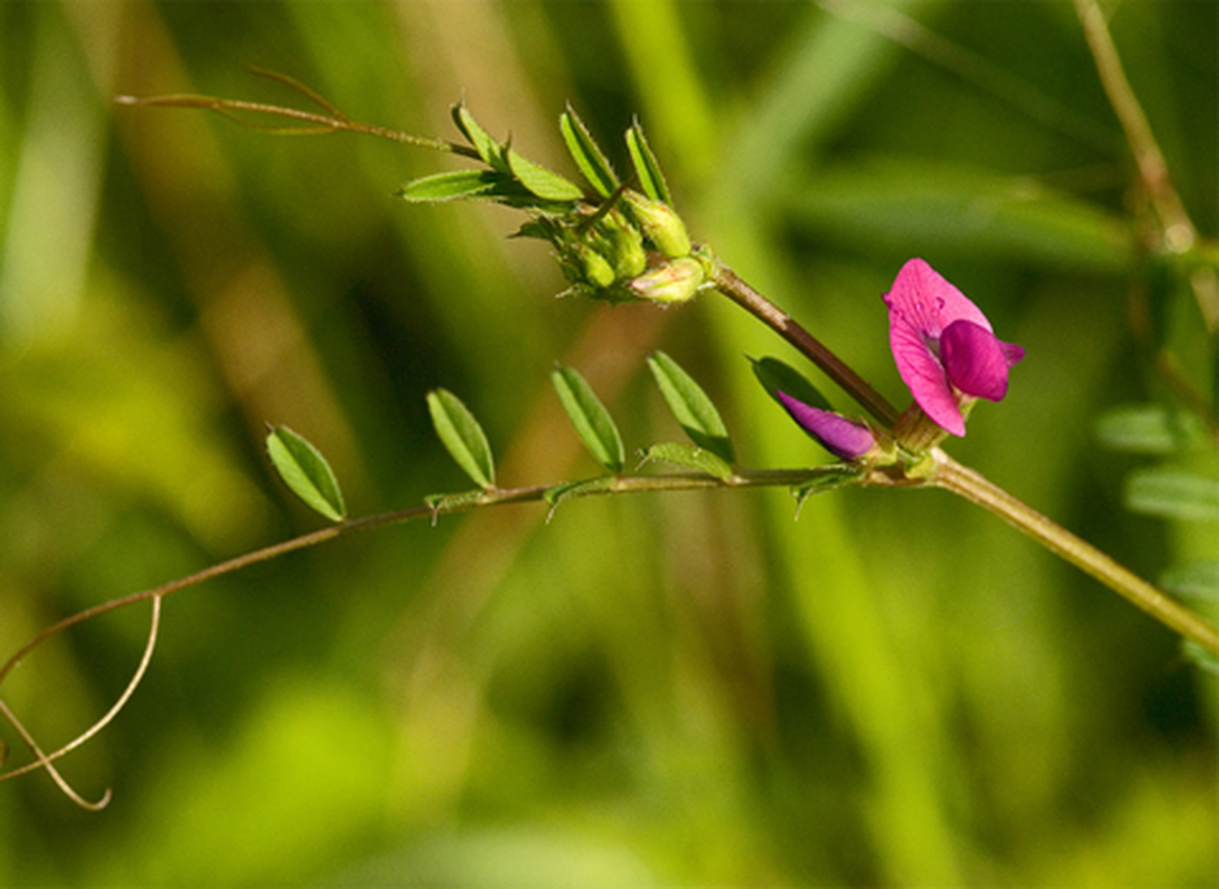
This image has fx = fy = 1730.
**Work out how far the green leaflet located at <692, 407> is from pixel <595, 181>. Report lengths in m.**
As the crow flies, the green leaflet located at <692, 407> to pixel <595, 181> is 0.032m.

**Work out how far the pink flower located at <945, 346> is from the flower bud cluster located at <626, 252>. Report lengths in m.**
As the crow flies, the pink flower located at <945, 346> to the flower bud cluster located at <626, 252> is 0.032m.

**Work out how far pixel <628, 240> is from the plant stem located at <803, 344>. Report lengths in m.**
As the crow flies, pixel <628, 240> to the plant stem located at <803, 344> is 0.020m.

**Work out how far pixel <666, 257> is from pixel <961, 377>. Report lengths in m.**
As the crow flies, pixel <666, 257> to pixel <961, 377> is 0.031m.

**Between the plant stem located at <803, 344> and the green leaflet located at <692, 407>, which is at greater depth?**
Between the green leaflet located at <692, 407> and the plant stem located at <803, 344>, the one that lies farther from the camera is the green leaflet.

